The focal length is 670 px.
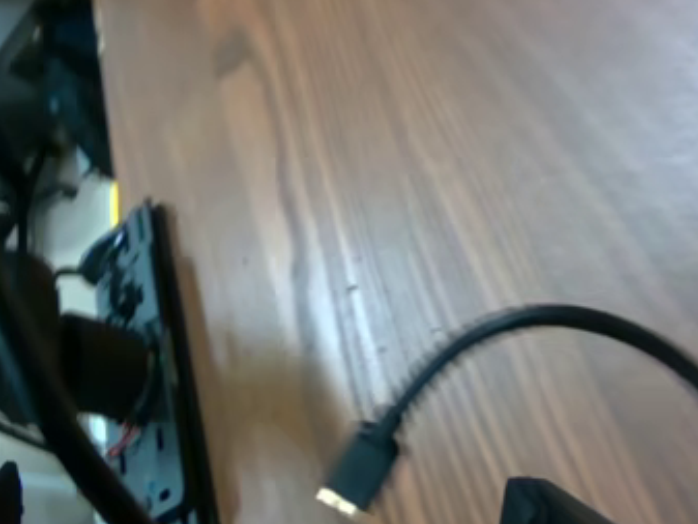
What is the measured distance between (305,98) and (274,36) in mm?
78

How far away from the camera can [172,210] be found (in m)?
0.522

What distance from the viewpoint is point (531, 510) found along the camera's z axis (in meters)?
0.091

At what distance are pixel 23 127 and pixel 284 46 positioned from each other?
91.14 inches

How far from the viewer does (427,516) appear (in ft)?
1.028

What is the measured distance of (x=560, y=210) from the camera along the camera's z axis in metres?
0.319

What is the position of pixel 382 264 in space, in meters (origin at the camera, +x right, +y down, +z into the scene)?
(0.017, 0.001, 0.373)

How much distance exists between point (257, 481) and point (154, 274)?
0.562 ft

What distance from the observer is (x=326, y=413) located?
14.48 inches

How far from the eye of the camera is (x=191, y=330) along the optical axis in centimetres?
46.2

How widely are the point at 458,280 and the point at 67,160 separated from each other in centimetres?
251.7

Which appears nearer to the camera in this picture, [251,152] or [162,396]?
[162,396]

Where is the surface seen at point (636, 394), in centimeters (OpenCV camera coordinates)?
(11.1, 5.2, 27.6)

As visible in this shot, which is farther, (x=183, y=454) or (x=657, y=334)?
(x=183, y=454)

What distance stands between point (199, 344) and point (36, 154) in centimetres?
241.4

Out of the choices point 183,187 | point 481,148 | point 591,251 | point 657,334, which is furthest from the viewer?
point 183,187

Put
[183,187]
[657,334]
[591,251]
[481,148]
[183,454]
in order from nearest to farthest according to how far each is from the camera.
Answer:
[657,334] < [591,251] < [481,148] < [183,454] < [183,187]

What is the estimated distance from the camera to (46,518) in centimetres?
189.3

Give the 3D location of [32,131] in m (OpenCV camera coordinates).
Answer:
(-1.221, -0.504, 2.460)

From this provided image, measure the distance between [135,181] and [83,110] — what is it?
1.533 metres

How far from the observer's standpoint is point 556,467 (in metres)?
0.286

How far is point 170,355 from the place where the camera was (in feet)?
1.438

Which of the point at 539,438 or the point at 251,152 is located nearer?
the point at 539,438
